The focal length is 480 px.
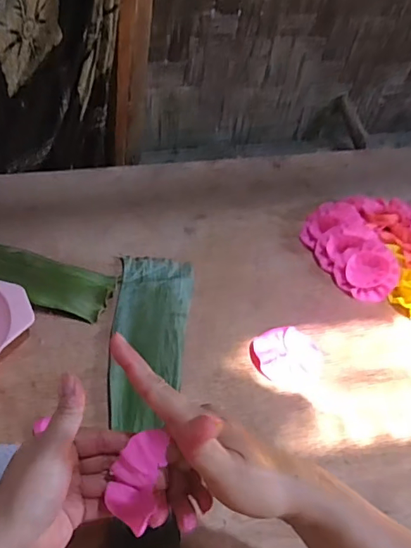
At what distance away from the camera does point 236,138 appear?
97.1 cm

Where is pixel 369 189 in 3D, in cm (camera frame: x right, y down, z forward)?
(24.4, -12.0, 82.2)

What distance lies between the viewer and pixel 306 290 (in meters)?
0.621

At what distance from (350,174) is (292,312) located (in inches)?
13.01

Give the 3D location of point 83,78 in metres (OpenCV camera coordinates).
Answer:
(-0.160, -0.243, 0.655)

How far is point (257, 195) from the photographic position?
764 millimetres

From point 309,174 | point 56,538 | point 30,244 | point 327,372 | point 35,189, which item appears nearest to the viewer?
point 56,538

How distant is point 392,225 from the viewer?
70.5 cm

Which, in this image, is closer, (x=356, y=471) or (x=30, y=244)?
(x=356, y=471)

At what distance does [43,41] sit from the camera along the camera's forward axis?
2.030 feet

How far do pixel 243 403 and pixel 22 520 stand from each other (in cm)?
28.8

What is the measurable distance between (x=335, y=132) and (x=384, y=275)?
1.595 ft

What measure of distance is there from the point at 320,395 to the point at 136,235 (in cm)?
30.7

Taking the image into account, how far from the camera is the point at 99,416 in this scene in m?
0.452

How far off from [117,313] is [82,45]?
13.21 inches

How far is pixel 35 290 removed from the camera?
534 millimetres

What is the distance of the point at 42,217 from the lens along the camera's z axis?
635mm

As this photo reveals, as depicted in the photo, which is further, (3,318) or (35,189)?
(35,189)

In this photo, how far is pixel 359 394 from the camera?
51.6 cm

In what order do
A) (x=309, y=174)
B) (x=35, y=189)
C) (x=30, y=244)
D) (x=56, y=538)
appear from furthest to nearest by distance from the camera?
(x=309, y=174) > (x=35, y=189) > (x=30, y=244) > (x=56, y=538)

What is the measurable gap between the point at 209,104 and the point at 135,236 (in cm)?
37.3

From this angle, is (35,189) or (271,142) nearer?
(35,189)

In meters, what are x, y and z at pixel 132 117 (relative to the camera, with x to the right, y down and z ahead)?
(-0.120, -0.237, 0.802)
